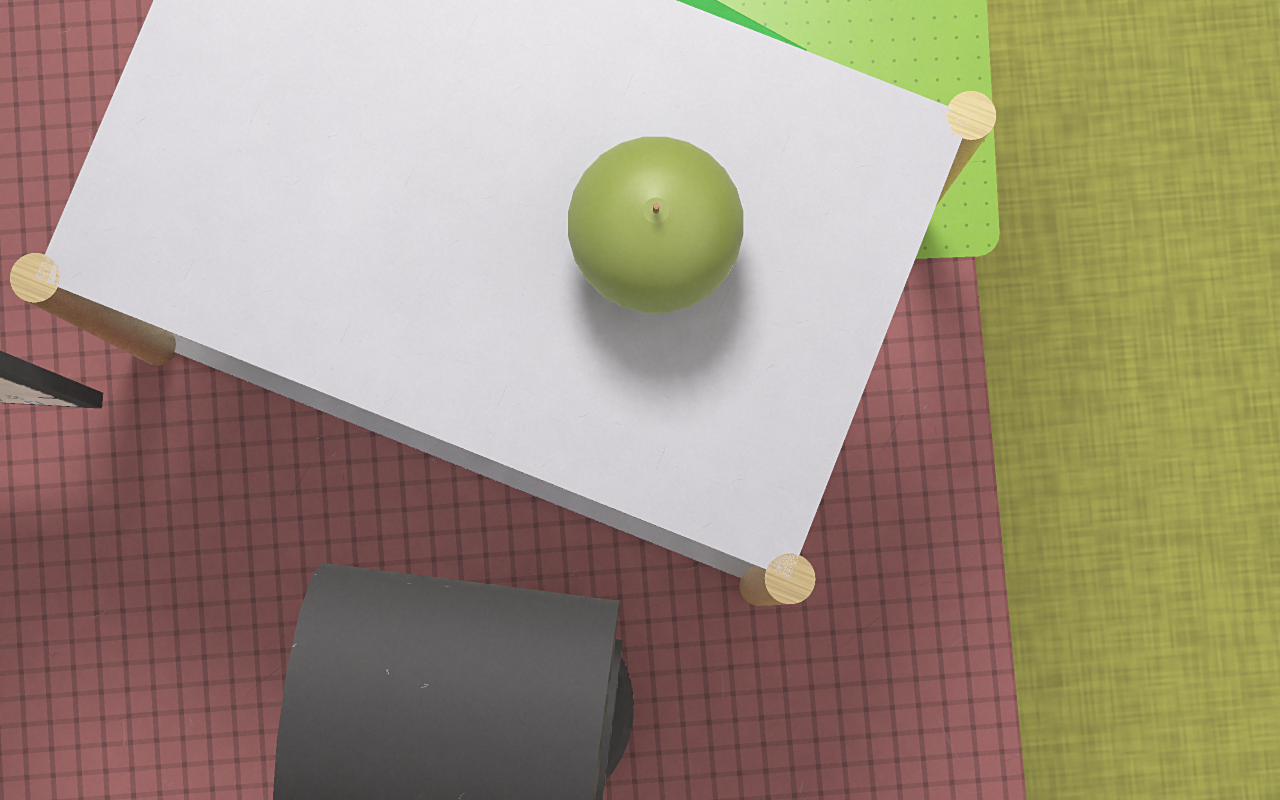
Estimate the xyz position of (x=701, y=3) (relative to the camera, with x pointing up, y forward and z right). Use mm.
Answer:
(207, 1175, 32)

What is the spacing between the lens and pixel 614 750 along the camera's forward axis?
1.158 m

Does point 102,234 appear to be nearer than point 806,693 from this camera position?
Yes

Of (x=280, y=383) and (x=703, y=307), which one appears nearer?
(x=703, y=307)

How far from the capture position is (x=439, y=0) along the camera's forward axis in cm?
97.9

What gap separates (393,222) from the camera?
3.181 ft

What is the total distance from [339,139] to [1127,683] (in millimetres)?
1057

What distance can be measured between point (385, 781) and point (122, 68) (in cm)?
68.5

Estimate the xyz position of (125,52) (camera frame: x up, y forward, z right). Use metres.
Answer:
(0.190, 1.229, -0.281)

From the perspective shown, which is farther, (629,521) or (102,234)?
(629,521)

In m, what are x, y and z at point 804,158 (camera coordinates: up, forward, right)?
(0.104, 0.972, 0.071)

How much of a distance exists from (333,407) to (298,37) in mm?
279

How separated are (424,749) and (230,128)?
413 mm

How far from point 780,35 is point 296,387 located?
317 mm

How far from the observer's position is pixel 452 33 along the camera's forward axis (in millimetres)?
977

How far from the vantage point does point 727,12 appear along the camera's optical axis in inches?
46.22

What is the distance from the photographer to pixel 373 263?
96.8cm

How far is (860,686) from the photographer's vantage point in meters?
1.196

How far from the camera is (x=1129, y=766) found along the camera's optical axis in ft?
5.964

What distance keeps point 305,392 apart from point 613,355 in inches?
11.59

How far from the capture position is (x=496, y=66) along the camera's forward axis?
0.976 metres
